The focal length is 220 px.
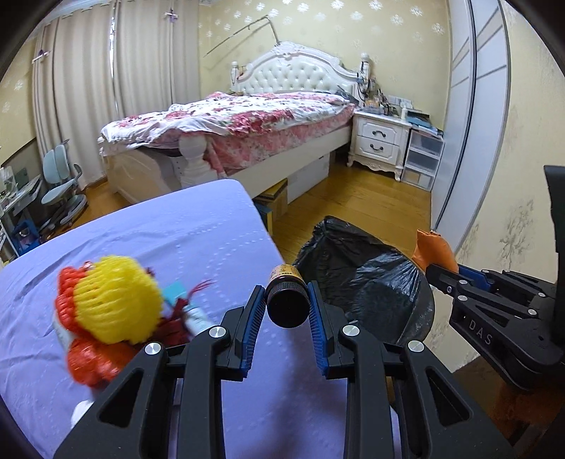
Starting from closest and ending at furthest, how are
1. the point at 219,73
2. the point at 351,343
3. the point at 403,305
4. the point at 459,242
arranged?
the point at 351,343, the point at 403,305, the point at 459,242, the point at 219,73

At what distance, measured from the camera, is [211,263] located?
0.696 feet

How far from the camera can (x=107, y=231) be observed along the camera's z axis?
26.2 centimetres

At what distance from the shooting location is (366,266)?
1.389 ft

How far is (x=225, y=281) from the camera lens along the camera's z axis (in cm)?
19.5

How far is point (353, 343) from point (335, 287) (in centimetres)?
36.2

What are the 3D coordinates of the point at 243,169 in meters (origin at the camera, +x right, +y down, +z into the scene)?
(-0.166, -0.281, 0.856)

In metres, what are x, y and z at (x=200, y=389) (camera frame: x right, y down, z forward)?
(-0.023, 0.042, 0.045)

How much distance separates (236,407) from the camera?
0.359ft

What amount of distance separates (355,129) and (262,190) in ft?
4.01

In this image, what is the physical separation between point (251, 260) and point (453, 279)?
182 millimetres

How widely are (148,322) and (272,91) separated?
2768mm

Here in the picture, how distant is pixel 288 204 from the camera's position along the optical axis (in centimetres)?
138.4

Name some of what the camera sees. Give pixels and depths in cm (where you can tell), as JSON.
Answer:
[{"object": "white nightstand", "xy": [380, 140], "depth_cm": 160.5}, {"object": "small brown bottle", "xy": [287, 299], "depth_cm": 10.0}, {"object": "bin", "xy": [367, 274], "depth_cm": 41.6}, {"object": "desk chair", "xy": [59, 191]}, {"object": "purple tablecloth", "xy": [169, 240], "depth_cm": 24.0}, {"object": "bed", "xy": [248, 119], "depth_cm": 75.5}]

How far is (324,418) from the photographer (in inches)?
4.01

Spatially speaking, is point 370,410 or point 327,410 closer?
point 370,410

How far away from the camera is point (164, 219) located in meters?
0.28

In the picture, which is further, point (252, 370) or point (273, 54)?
point (273, 54)
